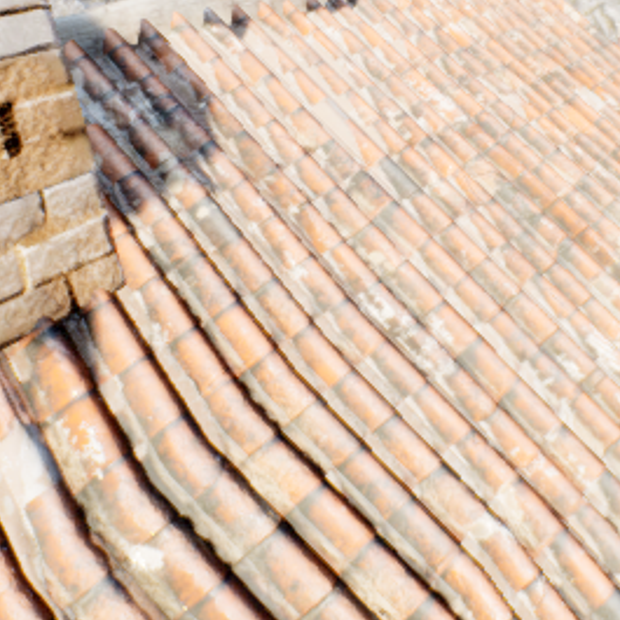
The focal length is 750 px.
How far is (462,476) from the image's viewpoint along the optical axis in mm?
2746

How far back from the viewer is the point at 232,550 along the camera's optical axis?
2331mm

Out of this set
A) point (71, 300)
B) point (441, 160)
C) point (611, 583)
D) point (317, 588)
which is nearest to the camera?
point (317, 588)

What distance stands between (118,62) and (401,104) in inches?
58.4

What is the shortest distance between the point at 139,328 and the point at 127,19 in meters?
1.52

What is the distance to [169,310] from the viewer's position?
2597 mm

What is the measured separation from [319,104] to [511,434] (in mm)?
1719

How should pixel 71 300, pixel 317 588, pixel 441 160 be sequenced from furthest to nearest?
pixel 441 160 > pixel 71 300 > pixel 317 588

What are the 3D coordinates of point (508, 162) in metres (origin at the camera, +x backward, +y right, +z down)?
(-3.84, 1.06, -0.79)

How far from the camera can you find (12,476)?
2.20 metres

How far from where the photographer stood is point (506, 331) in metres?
3.16

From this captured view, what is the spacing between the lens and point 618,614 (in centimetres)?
264

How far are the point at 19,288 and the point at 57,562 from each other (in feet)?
2.46

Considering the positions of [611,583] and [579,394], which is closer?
[611,583]

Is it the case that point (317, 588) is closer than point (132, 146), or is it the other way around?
point (317, 588)

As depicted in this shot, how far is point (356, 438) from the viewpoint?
2.61 metres

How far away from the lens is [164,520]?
2.25 m

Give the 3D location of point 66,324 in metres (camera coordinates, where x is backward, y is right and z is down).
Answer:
(-2.49, -0.75, 0.01)

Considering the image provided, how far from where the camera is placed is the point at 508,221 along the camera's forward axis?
3.58 metres

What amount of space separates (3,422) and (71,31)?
1.69 meters

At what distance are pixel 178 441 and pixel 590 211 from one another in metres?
2.59

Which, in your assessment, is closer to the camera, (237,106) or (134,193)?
(134,193)

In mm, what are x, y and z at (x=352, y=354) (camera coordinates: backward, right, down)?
(-2843, 164, 135)
